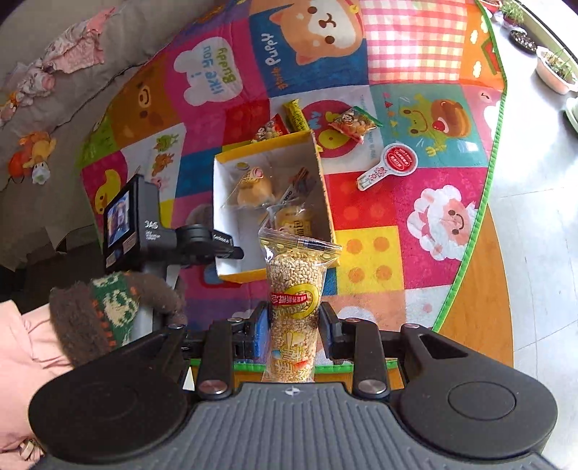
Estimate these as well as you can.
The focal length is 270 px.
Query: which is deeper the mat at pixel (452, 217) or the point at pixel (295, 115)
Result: Farther: the point at pixel (295, 115)
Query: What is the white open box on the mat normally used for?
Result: Holding or storing things
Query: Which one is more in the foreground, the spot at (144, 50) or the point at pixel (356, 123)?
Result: The point at pixel (356, 123) is closer.
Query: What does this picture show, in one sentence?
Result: A black gripper holds a tall clear packet of pale grains over a colourful cartoon-patterned mat, where a white box and a few small packets are lying.
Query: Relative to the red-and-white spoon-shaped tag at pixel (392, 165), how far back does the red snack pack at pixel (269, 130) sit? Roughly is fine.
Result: 60mm behind.
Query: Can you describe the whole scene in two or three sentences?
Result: A colourful patchwork mat with cartoon animals covers a wooden surface, with a white open box and several small snack-like packets on it. A black gripper in the foreground holds a tall clear packet, and a second device is held by a person on the left. Grey fabric is at the upper left and a pale tiled floor is on the right.
